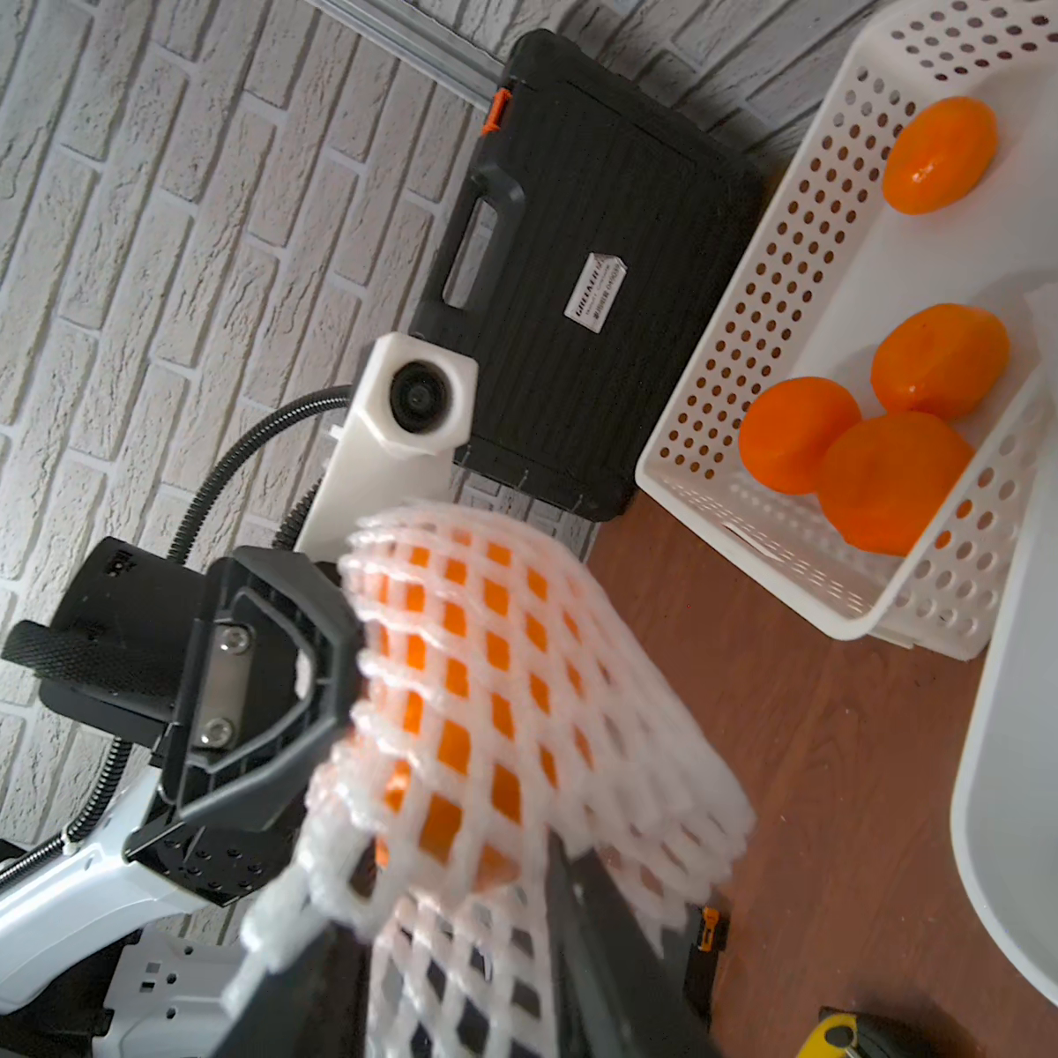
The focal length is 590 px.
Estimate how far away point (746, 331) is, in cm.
46.2
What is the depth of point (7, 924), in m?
0.299
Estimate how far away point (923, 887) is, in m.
0.282
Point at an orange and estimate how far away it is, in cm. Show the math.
Position in the image: (949, 141)
Edges: (901, 132), (978, 181)
Span in the image = sqrt((978 - 901)^2 + (181 - 132)^2) = 91 px
Actual span: about 5.3 cm
Distance from the camera = focal length * actual span / span in the image = 590 * 5.3 / 91 = 34.4 cm
